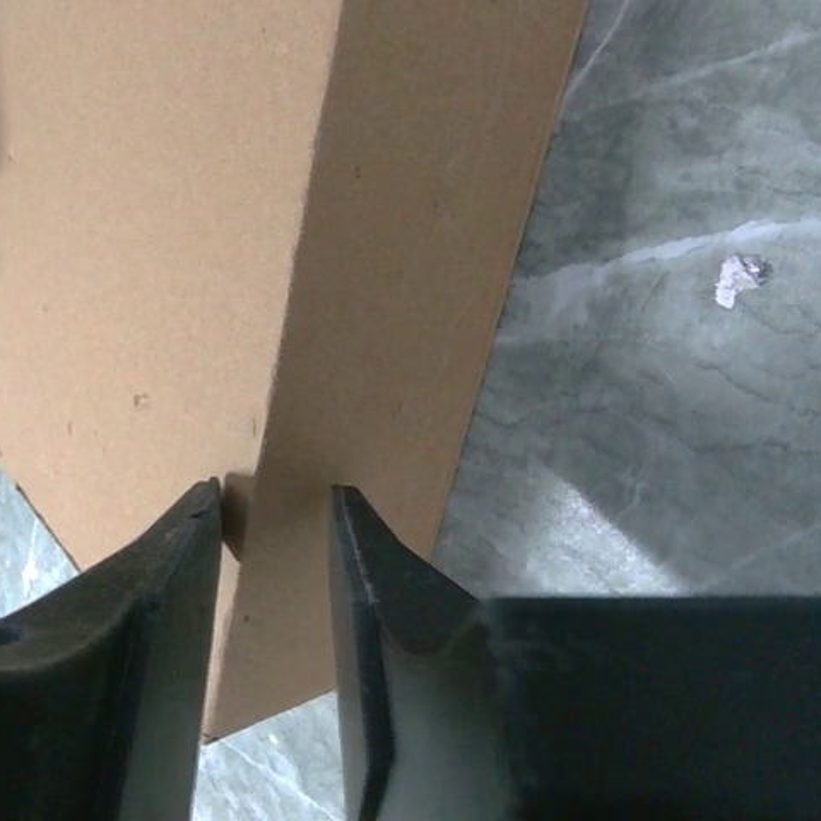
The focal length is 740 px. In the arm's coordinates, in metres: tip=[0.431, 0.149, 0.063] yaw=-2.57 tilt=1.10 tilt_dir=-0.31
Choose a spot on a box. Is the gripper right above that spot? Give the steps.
Box: pixel (255, 161)
Where the gripper would land: (279, 500)
Gap right in the picture ≈ 0.007 m, ignoring height (the point only appears left of the landing spot because of the viewpoint)
Gap up in the picture ≈ 0.063 m
Picture right, in the arm's axes = (cos(yaw), sin(yaw)) = (cos(-2.57), sin(-2.57)) = (-0.841, -0.541)
Picture up, in the arm's axes = (-sin(yaw), cos(yaw)) = (0.541, -0.841)
Move = gap right · picture right + gap up · picture up = 0.007 · (-0.841, -0.541) + 0.063 · (0.541, -0.841) = (0.028, -0.057) m
Goal = tip + move = (0.431, 0.149) + (0.028, -0.057) = (0.459, 0.092) m
Length of the move = √(0.028² + (-0.057)²) = 0.064 m
Lined up (within 0.02 m)? 0.064 ≥ 0.02, so no
